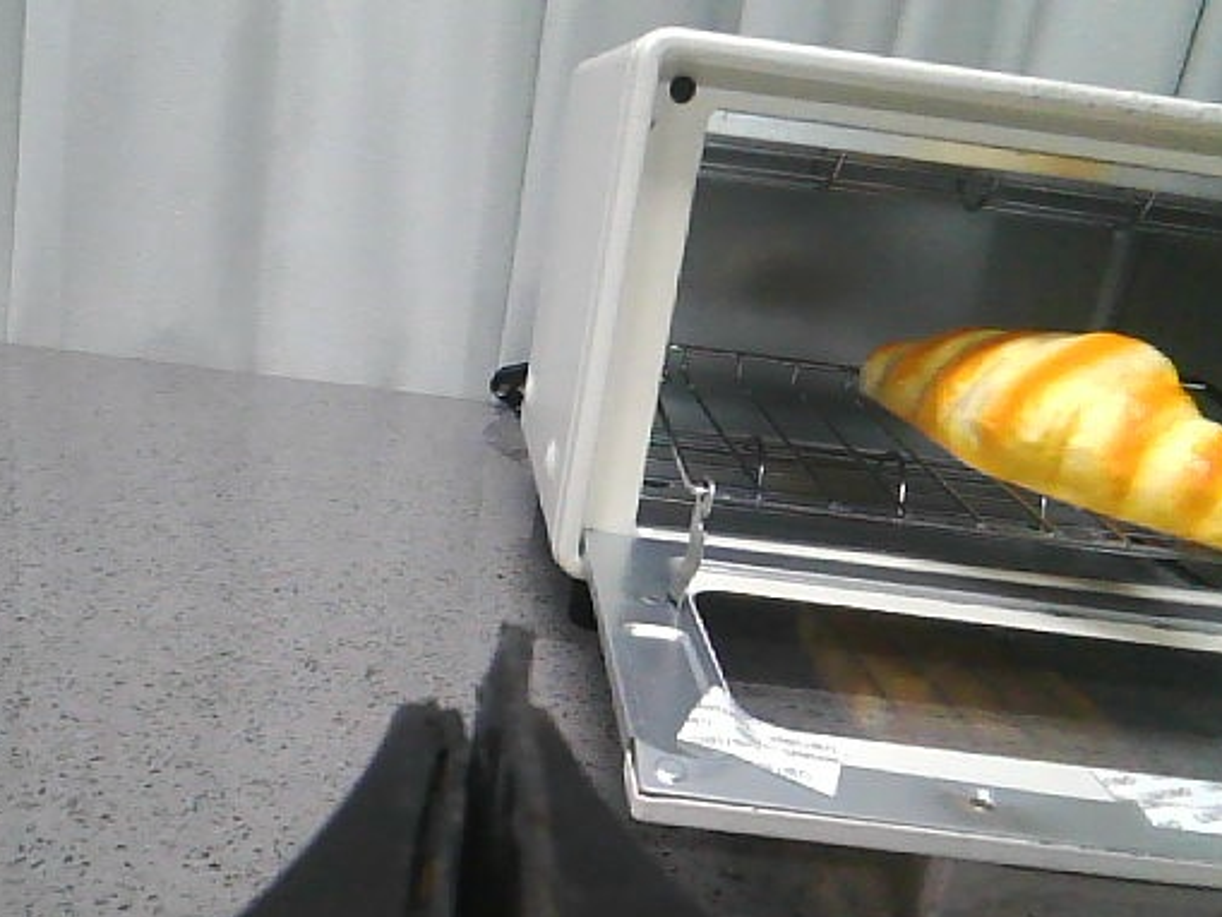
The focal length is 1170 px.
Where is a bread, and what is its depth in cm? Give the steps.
Pixel: (1088, 421)
Opposite edges: (1045, 492), (1098, 333)
Size in the image = √((1098 - 1045)² + (492 - 333)²) = 168 px
Real size ≈ 5.8 cm
Distance from the camera = focal length × real size / size in the image = 1170 × 5.8 / 168 = 40.4 cm
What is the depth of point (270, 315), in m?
0.77
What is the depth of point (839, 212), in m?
0.59
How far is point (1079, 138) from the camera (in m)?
0.36
